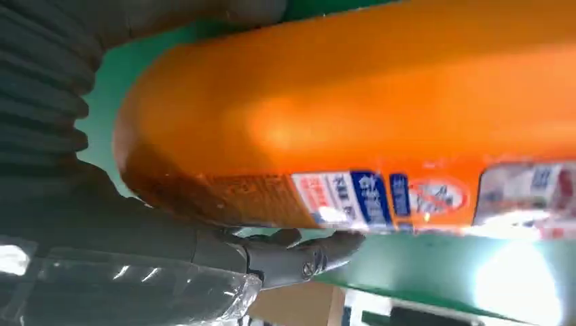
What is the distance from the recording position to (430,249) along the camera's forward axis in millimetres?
314

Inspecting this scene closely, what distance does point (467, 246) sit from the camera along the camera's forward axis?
0.280 m

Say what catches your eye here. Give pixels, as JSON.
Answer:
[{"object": "bottle", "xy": [367, 129]}]

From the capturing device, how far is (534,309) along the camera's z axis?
16.76 inches

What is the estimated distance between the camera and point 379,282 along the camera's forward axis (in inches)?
20.32

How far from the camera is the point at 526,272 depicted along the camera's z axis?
305 mm
